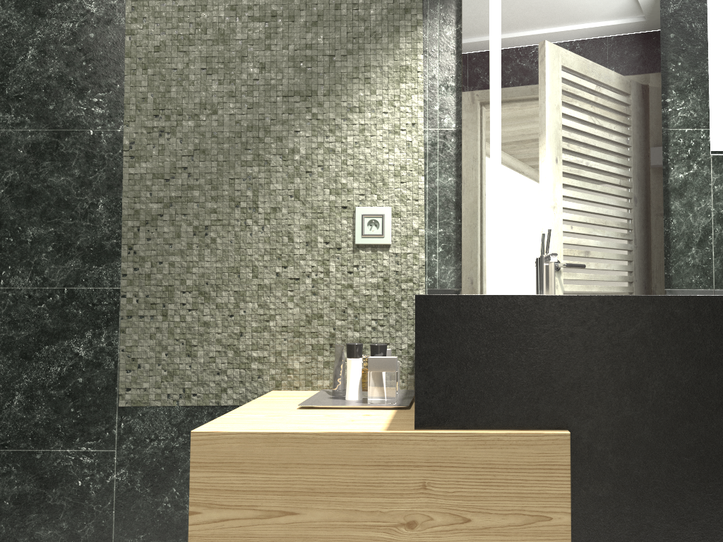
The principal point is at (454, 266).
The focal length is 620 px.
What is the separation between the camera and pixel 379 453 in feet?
4.75

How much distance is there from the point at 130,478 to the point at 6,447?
44cm

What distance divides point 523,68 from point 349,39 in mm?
615

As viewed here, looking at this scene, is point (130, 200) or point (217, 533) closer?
point (217, 533)

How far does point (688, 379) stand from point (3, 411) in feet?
7.19

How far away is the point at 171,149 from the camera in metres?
2.14

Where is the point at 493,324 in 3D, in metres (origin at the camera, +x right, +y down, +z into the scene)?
(0.09, 0.14, 1.49)

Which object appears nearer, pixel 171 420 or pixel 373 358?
pixel 373 358

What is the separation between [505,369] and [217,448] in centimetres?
70

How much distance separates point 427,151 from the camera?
214 cm

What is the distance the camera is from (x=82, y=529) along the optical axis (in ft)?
6.80

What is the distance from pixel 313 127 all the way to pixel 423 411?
114 cm

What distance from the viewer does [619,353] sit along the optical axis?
4.86ft

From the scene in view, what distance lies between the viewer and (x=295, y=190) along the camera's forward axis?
2.13m

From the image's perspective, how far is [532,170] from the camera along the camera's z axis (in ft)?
6.83

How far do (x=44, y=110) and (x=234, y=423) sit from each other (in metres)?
1.42

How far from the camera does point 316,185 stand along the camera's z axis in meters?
2.13

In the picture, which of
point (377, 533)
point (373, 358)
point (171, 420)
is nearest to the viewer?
point (377, 533)

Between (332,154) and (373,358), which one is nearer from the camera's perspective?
(373,358)

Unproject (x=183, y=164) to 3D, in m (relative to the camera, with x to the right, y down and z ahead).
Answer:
(-0.93, -0.35, 2.13)

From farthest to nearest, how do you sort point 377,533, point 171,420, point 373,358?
1. point 171,420
2. point 373,358
3. point 377,533

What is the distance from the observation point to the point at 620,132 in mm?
2089

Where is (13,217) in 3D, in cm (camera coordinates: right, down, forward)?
(-152, -17, 213)
